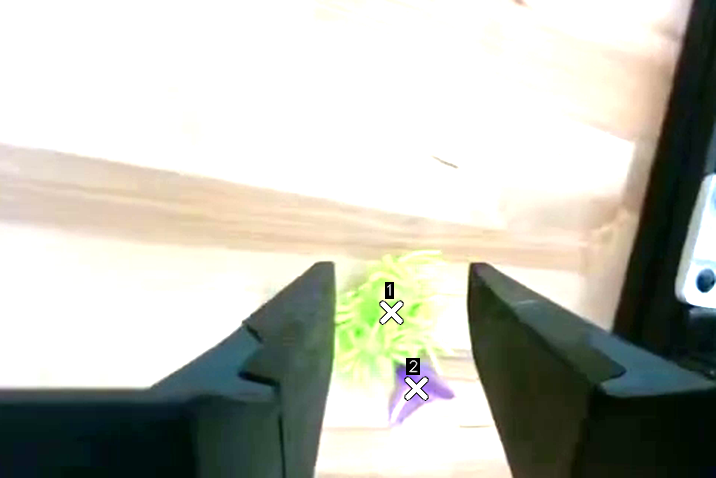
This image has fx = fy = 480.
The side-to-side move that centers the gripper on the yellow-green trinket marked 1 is 0.3 centimeters to the left.
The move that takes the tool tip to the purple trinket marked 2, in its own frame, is 0.7 centimeters to the right, 6.0 centimeters down and 3.7 centimeters forward.
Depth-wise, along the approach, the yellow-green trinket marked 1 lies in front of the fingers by 3.8 centimeters.
